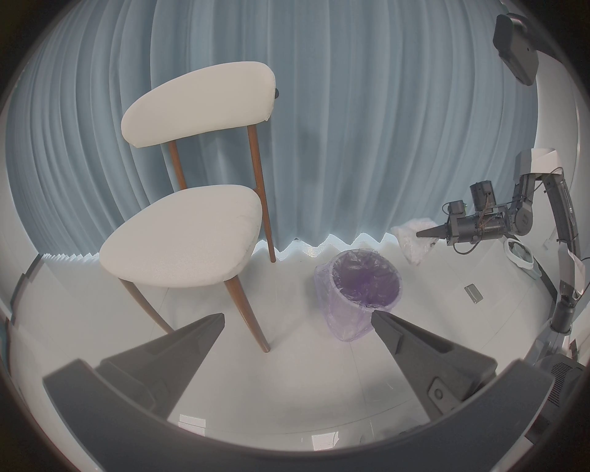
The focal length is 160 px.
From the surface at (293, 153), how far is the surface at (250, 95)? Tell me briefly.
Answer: distance from the surface at (293, 153) to the surface at (250, 95) is roughly 31.5 centimeters
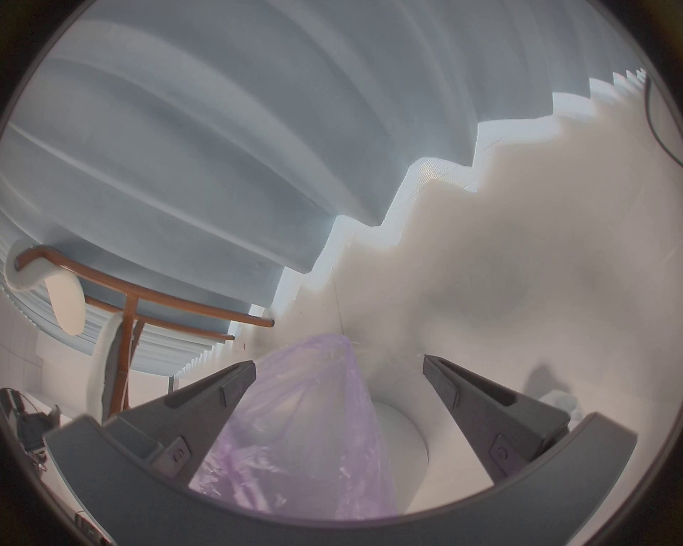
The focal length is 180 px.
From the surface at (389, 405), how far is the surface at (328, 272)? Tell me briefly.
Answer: distance from the surface at (389, 405) to the surface at (328, 272) is roughly 31.3 centimeters
